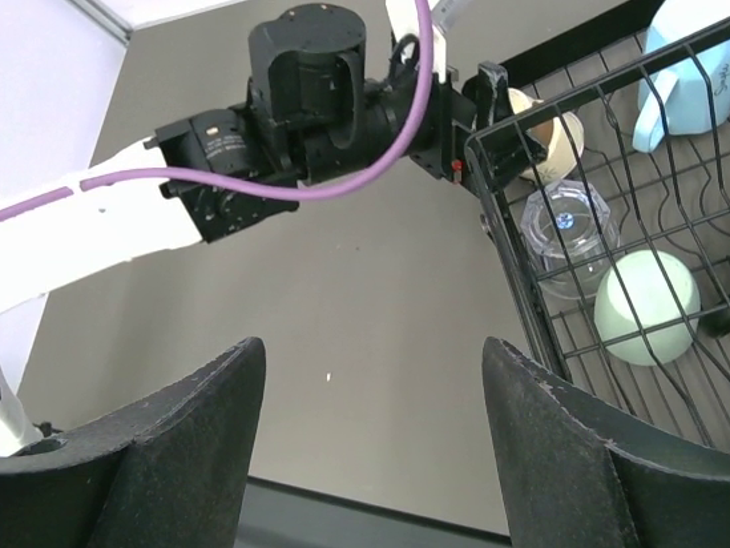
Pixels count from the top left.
Can you estimate how far point (x=270, y=133) is from point (x=617, y=28) in inches? Answer: 15.0 in
Point (x=361, y=156) to point (x=350, y=117), how far in inches? Answer: 1.4 in
Depth to point (x=591, y=483), please. I need it in inches. Answer: 2.9 in
depth from camera for point (x=721, y=260)
I need it in inches. Answer: 16.7 in
depth of point (x=129, y=97) relative to point (x=350, y=117), how much more
I need it in inches. Answer: 22.7 in
